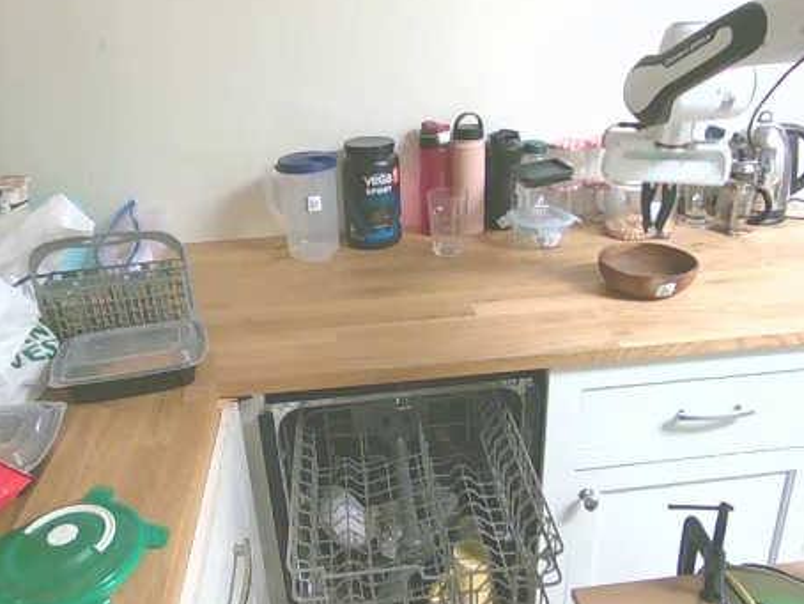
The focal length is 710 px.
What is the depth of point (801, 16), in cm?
77.9
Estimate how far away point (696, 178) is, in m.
1.16
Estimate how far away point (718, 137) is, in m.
1.11
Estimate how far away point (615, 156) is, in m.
1.16
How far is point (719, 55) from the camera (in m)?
0.86
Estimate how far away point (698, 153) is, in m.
1.14
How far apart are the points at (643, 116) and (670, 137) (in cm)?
13.9
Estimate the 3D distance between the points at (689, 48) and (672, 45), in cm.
17.2
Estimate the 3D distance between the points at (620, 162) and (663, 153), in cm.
6.6
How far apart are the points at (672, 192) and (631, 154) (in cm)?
9.8
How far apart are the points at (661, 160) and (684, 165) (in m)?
0.04
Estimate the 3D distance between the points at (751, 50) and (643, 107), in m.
0.18
